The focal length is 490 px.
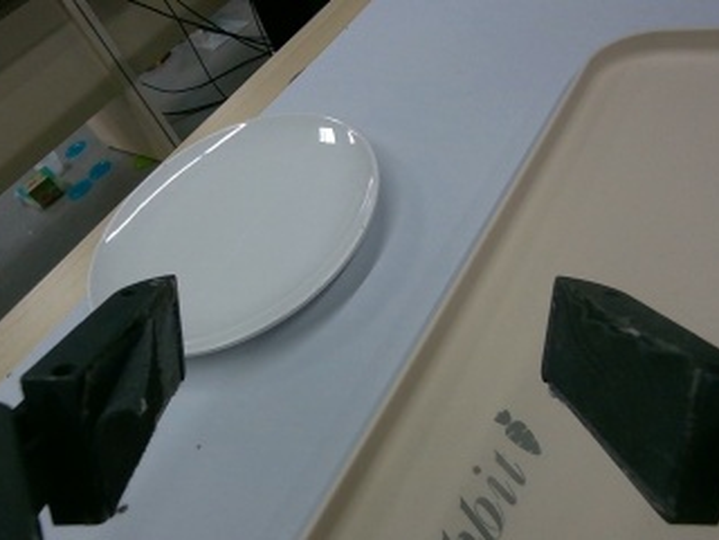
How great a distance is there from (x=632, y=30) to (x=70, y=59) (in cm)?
141.4

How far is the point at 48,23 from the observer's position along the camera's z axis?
119.9 cm

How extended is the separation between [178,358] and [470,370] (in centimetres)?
14.3

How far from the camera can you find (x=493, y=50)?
36.1 cm

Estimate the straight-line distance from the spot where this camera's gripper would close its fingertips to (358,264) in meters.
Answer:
0.15

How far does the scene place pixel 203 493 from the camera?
0.21 metres

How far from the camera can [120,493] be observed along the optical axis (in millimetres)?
70

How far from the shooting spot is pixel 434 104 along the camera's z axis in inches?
13.41

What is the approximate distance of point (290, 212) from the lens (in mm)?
311

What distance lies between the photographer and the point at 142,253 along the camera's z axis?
32.8 centimetres

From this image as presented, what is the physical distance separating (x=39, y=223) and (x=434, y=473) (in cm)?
194.2

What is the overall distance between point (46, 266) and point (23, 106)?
0.53 meters

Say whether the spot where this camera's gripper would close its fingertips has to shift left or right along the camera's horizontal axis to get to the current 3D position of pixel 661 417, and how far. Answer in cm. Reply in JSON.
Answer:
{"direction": "right", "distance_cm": 4.0}

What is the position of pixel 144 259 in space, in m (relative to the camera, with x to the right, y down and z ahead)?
(-0.147, -0.007, 0.325)

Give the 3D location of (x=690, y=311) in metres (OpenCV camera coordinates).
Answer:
(0.130, 0.016, 0.201)

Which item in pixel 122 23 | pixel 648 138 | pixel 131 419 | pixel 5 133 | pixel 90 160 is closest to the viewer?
pixel 131 419

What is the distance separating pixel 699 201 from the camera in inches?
9.10

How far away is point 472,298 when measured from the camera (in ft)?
0.75

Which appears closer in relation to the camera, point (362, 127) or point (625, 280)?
point (625, 280)

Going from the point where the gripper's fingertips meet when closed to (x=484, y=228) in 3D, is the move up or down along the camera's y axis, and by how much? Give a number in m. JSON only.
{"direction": "up", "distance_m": 0.029}

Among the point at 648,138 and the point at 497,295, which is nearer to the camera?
the point at 497,295

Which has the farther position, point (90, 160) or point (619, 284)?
point (90, 160)

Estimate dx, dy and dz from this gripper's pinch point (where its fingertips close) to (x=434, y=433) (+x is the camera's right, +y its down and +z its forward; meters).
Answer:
(0.028, 0.058, 0.084)

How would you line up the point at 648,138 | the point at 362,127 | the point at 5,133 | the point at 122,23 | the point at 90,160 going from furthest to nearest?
1. the point at 90,160
2. the point at 122,23
3. the point at 5,133
4. the point at 362,127
5. the point at 648,138

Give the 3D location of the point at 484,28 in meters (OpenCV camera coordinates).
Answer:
(0.096, -0.188, 0.385)

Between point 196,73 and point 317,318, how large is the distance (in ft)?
6.22

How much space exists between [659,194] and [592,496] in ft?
0.48
